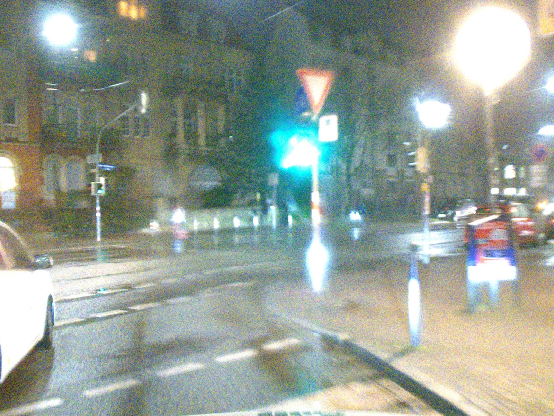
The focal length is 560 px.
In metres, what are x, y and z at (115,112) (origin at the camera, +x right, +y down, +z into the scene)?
(-11.11, -6.25, 38.22)

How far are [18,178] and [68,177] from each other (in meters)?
3.27

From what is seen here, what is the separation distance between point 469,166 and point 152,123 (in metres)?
50.4

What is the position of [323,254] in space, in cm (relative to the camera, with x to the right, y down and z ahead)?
(84, 80, 1022)

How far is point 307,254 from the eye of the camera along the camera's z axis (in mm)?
10391

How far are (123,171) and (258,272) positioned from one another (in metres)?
24.5

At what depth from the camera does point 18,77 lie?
33364 mm

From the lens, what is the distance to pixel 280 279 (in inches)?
470

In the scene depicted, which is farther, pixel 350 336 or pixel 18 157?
pixel 18 157

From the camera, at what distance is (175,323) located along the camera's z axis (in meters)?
7.67

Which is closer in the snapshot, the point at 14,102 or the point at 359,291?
the point at 359,291

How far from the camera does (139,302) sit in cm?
934

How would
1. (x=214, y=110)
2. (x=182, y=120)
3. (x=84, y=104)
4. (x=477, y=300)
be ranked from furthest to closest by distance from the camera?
(x=214, y=110) → (x=182, y=120) → (x=84, y=104) → (x=477, y=300)

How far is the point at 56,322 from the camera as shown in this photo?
245 inches

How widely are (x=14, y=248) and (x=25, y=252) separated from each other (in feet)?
0.41

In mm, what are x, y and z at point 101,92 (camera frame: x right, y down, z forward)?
(-11824, -7405, 37508)

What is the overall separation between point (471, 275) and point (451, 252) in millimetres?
390

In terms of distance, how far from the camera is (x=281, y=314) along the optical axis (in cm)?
821

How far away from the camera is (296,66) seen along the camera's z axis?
10092 mm

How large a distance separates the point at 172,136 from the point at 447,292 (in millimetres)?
34968

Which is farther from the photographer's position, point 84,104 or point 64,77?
point 84,104

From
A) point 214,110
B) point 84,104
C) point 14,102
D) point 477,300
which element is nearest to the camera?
point 477,300

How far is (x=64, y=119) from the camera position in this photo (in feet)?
117
